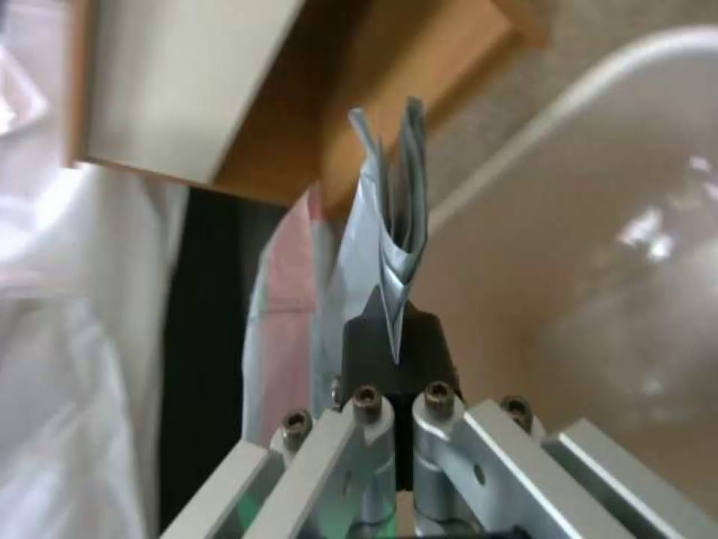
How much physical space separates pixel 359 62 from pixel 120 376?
1.549 feet

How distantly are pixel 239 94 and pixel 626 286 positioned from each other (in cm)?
42.1

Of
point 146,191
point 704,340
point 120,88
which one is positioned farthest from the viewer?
point 146,191

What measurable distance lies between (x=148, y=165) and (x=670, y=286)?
57.7cm

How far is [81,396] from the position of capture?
15.29 inches

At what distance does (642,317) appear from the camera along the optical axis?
332 millimetres

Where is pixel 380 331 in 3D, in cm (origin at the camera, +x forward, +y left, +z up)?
(12.6, -0.8, -1.6)

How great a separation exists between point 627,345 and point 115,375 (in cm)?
53.9

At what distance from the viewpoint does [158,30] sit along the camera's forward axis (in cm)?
32.1

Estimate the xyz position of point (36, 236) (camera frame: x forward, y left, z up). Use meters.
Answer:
(0.440, 0.394, 0.031)

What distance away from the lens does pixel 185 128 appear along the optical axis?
0.42 meters

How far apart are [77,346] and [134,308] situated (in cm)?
7.9

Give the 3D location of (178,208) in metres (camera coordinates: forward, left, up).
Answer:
(0.544, 0.271, 0.070)

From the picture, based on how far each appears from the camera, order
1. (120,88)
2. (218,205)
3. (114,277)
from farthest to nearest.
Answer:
(218,205) → (114,277) → (120,88)

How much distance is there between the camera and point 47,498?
35.7cm

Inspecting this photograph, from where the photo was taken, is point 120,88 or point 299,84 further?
point 299,84

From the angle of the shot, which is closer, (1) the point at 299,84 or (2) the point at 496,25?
(2) the point at 496,25

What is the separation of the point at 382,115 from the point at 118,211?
0.38 meters

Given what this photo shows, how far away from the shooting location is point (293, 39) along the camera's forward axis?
70.7 cm

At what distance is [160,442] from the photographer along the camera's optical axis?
1.458ft

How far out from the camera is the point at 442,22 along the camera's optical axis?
45.5cm

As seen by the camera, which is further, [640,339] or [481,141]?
[481,141]

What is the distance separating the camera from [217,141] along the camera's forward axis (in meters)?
0.45
